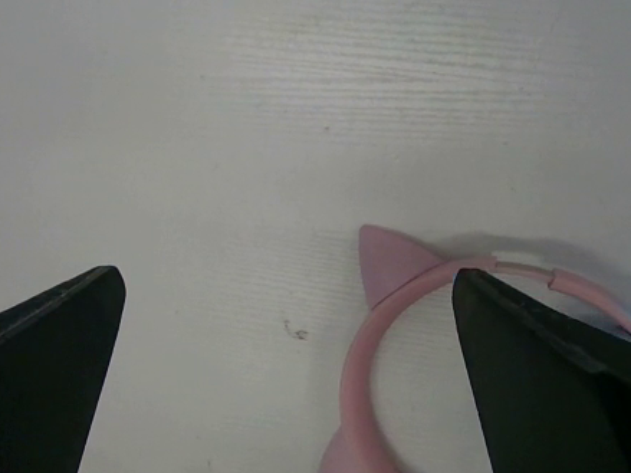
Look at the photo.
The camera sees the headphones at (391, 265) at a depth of 34.1 centimeters.
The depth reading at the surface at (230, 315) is 36.9 centimeters.
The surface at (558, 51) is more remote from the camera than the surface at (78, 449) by 18.0 centimeters.
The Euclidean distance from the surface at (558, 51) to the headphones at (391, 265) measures 15.2 centimeters.
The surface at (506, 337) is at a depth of 11.3 centimeters.
